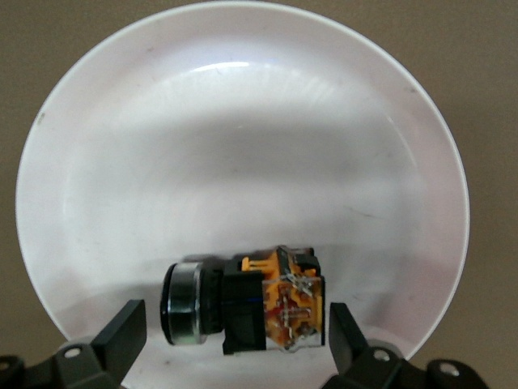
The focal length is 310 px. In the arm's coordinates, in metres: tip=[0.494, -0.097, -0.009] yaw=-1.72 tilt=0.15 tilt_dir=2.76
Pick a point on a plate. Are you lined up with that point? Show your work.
Plate: pixel (244, 121)
Where the gripper would land: (240, 310)
Gap right in the picture: about 0.005 m
Gap up in the picture: about 0.096 m
Picture right, in the arm's axes = (cos(yaw), sin(yaw)) = (cos(-1.72), sin(-1.72)) = (-0.149, -0.989)
Picture up, in the arm's axes = (-sin(yaw), cos(yaw)) = (0.989, -0.149)
Move = gap right * picture right + gap up * picture up = 0.005 * (-0.149, -0.989) + 0.096 * (0.989, -0.149) = (0.094, -0.019) m
New position = tip + move = (0.494, -0.097) + (0.094, -0.019) = (0.588, -0.116) m
Length of the move = sqrt(0.094^2 + (-0.019)^2) = 0.096 m
Lined up (within 0.02 m)? 0.096 >= 0.02, so no
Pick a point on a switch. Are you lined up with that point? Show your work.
Switch: pixel (247, 305)
Where the gripper would land: (240, 310)
Gap right in the picture: about 0.006 m
Gap up in the picture: about 0.025 m
Picture right, in the arm's axes = (cos(yaw), sin(yaw)) = (cos(-1.72), sin(-1.72)) = (-0.149, -0.989)
Picture up, in the arm's axes = (-sin(yaw), cos(yaw)) = (0.989, -0.149)
Move = gap right * picture right + gap up * picture up = 0.006 * (-0.149, -0.989) + 0.025 * (0.989, -0.149) = (0.024, -0.010) m
New position = tip + move = (0.494, -0.097) + (0.024, -0.010) = (0.518, -0.107) m
Length of the move = sqrt(0.024^2 + (-0.010)^2) = 0.026 m
Lined up (within 0.02 m)? 0.026 >= 0.02, so no
